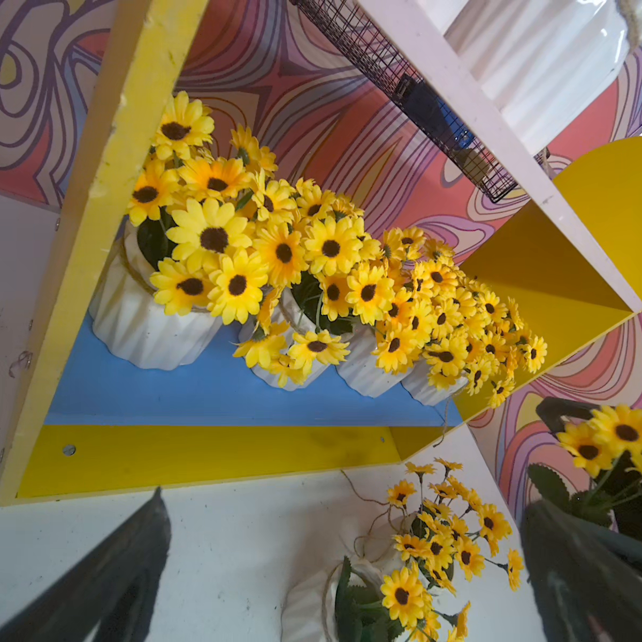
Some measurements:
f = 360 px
Operator: Sideways move to line up with the blue board at [111, 393], please.
Robot: Approximately 15.9 cm left.
Operator: What is the remaining forward travel for the fingers to reach the blue board at [111, 393]?
Robot: 13.5 cm or so.
